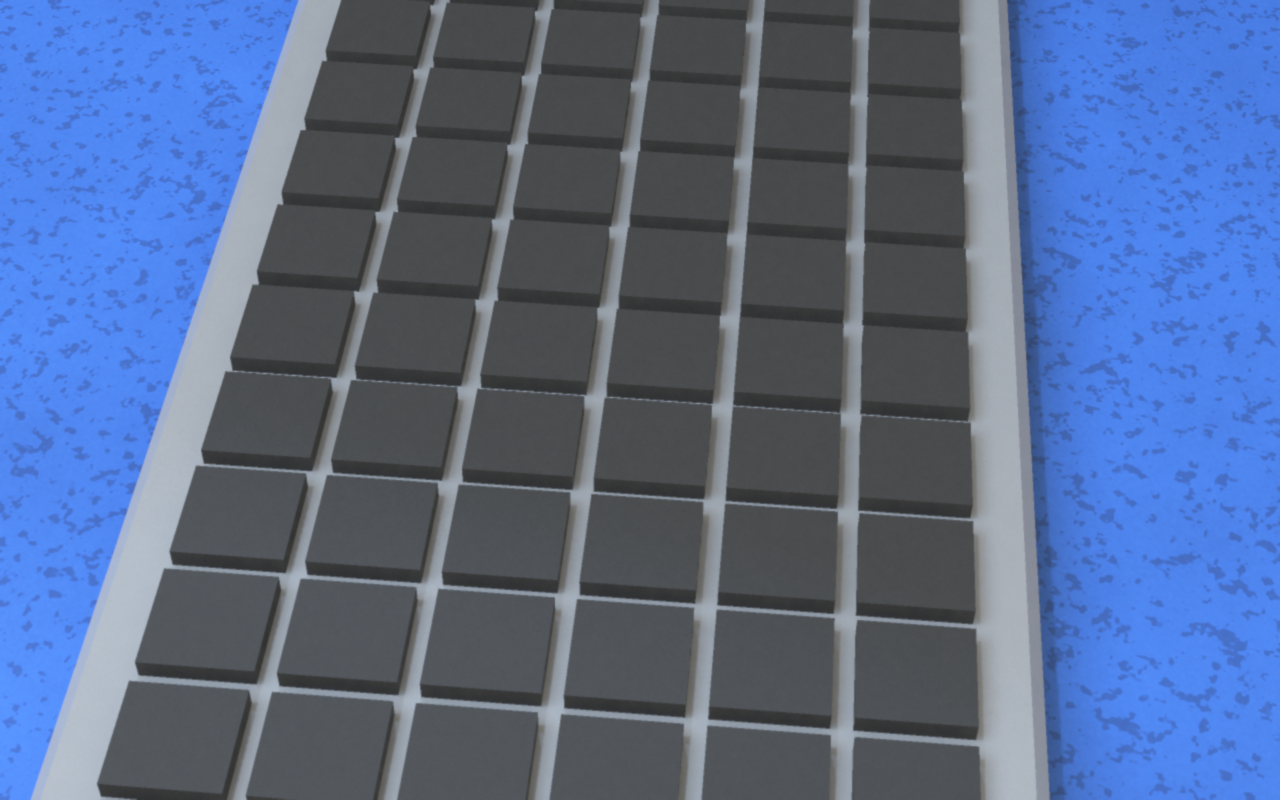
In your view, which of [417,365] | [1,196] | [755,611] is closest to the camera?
[755,611]

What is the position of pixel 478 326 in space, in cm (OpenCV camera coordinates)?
(-2.5, -1.1, 32.8)

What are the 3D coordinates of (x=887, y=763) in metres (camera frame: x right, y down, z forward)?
(0.032, 0.046, 0.270)

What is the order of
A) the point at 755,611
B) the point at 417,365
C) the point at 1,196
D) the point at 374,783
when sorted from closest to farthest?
1. the point at 374,783
2. the point at 755,611
3. the point at 417,365
4. the point at 1,196

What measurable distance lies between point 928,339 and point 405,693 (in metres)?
0.099

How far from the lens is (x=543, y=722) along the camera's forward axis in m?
0.278

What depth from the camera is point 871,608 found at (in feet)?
0.947

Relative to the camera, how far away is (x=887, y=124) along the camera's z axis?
35.9 cm

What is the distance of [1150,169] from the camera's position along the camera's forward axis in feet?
1.238

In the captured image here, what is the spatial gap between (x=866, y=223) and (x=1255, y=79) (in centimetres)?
10.0

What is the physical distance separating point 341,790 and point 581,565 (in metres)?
0.047

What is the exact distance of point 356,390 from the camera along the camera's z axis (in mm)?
315

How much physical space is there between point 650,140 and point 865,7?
58 mm

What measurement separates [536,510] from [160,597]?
5.3 cm

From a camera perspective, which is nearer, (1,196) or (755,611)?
(755,611)

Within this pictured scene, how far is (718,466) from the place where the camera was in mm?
309

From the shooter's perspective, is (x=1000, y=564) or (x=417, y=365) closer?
(x=1000, y=564)

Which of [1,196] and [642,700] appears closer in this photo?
[642,700]

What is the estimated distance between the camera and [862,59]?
0.376 meters

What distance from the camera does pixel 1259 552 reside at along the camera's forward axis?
0.317m

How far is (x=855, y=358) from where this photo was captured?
1.064ft

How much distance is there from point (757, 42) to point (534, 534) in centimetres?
12.3

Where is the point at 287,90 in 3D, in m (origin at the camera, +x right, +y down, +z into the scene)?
(-0.061, -0.054, 0.368)
